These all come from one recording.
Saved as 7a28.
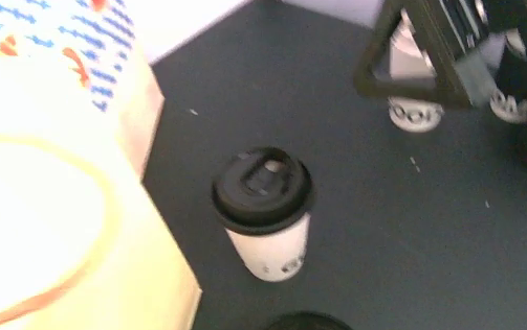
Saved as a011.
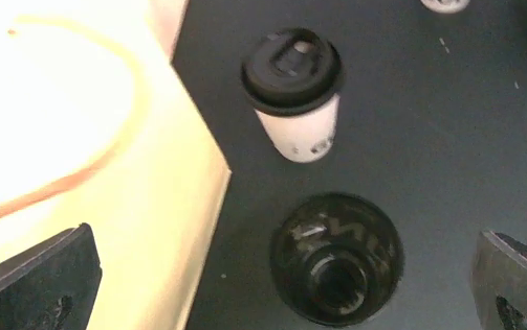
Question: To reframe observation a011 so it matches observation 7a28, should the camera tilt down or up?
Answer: up

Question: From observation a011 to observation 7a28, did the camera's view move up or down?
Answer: up

